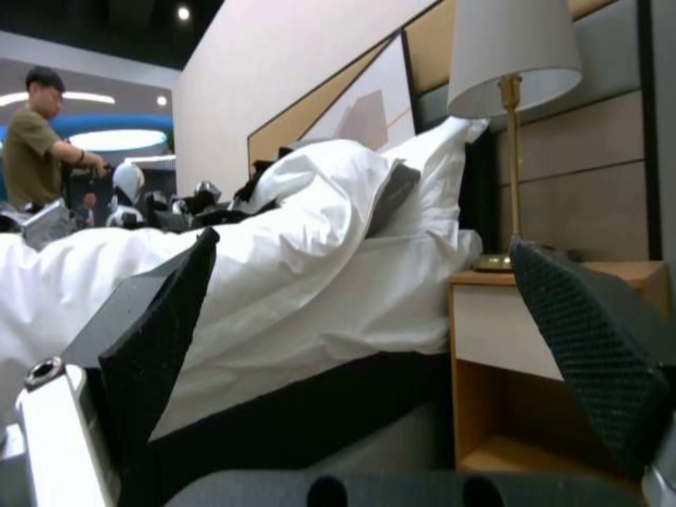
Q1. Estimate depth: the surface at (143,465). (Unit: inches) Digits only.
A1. 18.7

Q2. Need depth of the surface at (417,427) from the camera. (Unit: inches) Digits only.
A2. 32.1

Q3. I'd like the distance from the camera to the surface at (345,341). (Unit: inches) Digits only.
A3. 25.1

